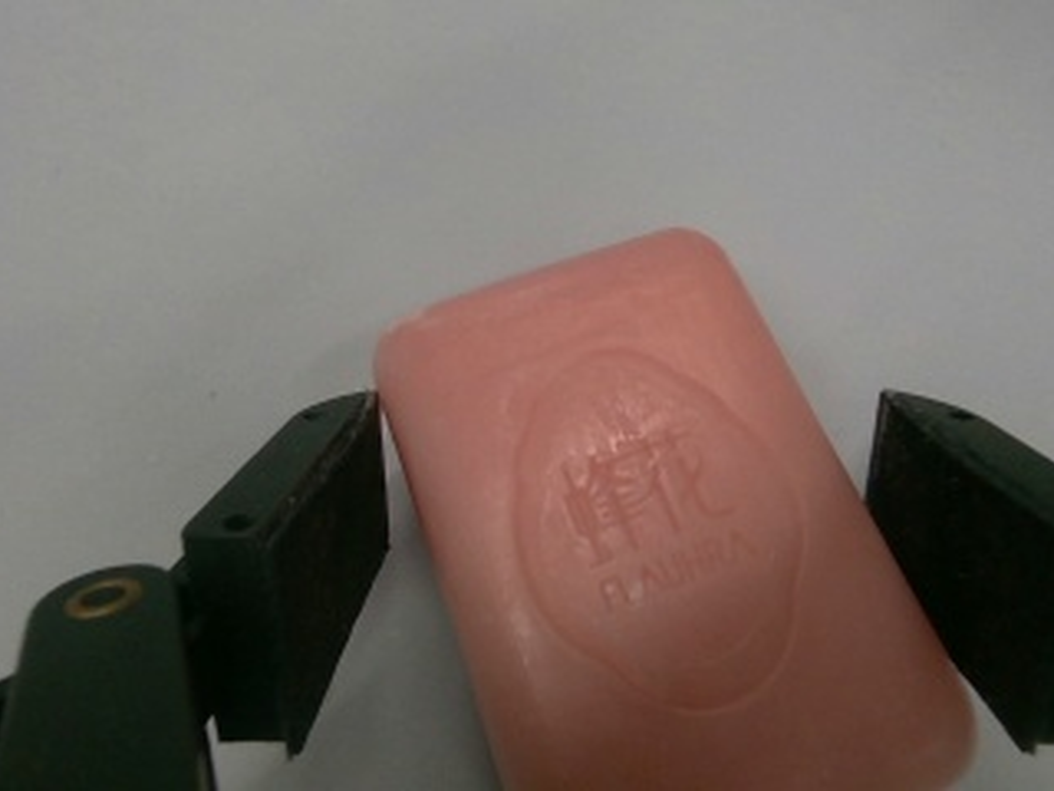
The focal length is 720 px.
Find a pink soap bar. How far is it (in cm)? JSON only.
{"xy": [703, 650], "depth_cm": 7.7}
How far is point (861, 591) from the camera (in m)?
0.08
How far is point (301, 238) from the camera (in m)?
0.13
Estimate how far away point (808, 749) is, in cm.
7.5
